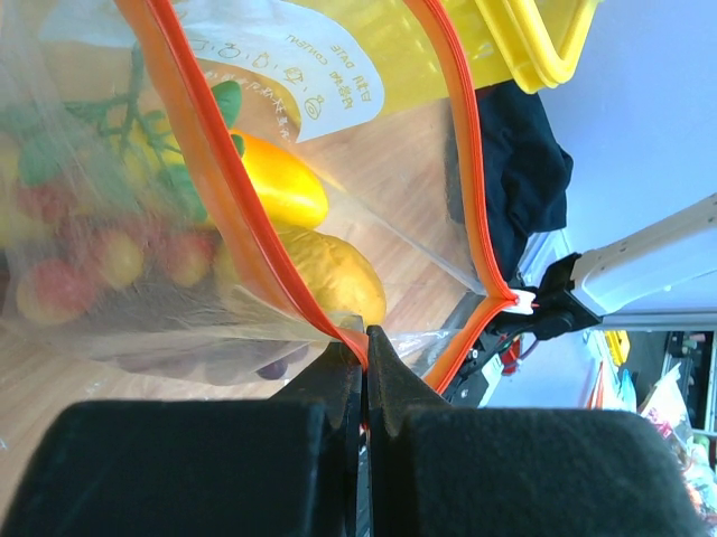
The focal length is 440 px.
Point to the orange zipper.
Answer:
(202, 168)

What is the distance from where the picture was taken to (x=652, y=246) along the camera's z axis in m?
0.415

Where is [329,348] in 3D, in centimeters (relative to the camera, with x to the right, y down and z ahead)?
(-0.9, 1.9, 11.2)

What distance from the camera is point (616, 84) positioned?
25.53 inches

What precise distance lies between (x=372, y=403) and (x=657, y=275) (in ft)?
1.465

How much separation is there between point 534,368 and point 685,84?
1.514 feet

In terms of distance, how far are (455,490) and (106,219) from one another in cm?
20.7

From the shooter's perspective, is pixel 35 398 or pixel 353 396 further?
pixel 35 398

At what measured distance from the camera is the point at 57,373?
0.870 ft

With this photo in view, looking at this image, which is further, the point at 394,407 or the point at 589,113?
the point at 589,113

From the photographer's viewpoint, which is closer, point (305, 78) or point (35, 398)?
point (305, 78)

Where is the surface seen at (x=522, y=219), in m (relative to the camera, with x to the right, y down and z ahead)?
(0.210, -0.071, 0.583)

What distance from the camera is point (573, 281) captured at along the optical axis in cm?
48.8

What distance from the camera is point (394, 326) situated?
0.480m

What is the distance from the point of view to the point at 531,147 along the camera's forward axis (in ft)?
1.828

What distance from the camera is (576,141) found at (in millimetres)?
725

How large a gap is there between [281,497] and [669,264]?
0.481m

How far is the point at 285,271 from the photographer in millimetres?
104
